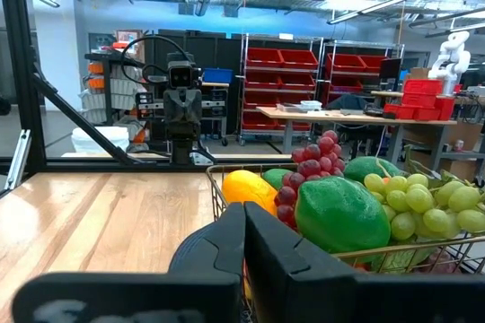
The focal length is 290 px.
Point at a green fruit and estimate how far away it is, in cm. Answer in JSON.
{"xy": [342, 223], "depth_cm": 22.4}
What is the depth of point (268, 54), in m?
4.369
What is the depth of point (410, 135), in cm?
315.6
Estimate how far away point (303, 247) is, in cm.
6.9
